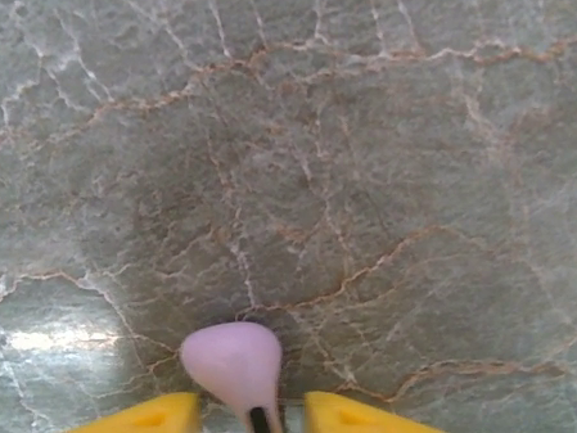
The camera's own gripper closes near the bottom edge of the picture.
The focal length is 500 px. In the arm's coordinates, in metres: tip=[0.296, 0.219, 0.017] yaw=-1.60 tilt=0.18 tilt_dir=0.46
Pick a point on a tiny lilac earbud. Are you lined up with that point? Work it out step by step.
Tiny lilac earbud: pixel (233, 359)
Where the gripper would land: (252, 414)
Offset right in the image ≈ -0.002 m
Offset up in the image ≈ 0.015 m
Image right, in the arm's axes = (cos(yaw), sin(yaw)) = (cos(-1.60), sin(-1.60)) = (-0.029, -1.000)
Image up, in the arm's axes = (-sin(yaw), cos(yaw)) = (1.000, -0.029)
Move = offset right × image right + offset up × image up = -0.002 × (-0.029, -1.000) + 0.015 × (1.000, -0.029) = (0.015, 0.002) m
New position = tip + move = (0.296, 0.219) + (0.015, 0.002) = (0.311, 0.221) m
Length of the move = √(0.015² + 0.002²) = 0.015 m
Lined up (within 0.02 m)? 0.015 < 0.02, so yes
